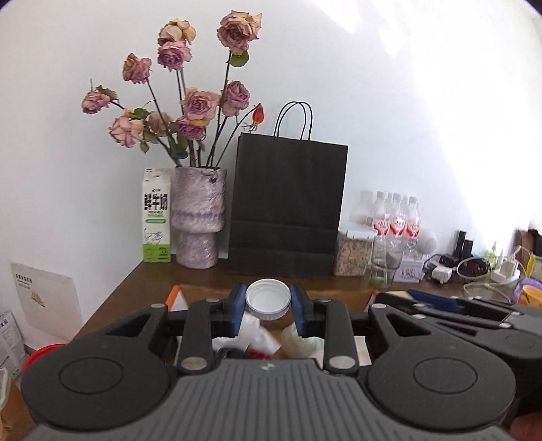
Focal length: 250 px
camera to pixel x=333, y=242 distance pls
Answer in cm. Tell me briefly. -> Somewhere near 59.5cm.
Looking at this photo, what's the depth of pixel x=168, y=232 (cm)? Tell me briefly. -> 59.0cm or so.
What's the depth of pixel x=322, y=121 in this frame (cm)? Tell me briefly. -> Depth: 63.8cm.
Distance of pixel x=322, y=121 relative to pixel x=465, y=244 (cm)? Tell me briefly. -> ~68.5cm
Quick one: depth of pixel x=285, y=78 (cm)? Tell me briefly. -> It's 60.1cm away.
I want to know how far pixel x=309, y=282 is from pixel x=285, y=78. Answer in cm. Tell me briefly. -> Around 53.7cm, point to point.
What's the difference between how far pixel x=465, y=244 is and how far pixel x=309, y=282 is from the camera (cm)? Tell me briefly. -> It's 13.3cm deeper.
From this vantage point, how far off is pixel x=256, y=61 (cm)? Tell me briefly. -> Approximately 58.2cm.
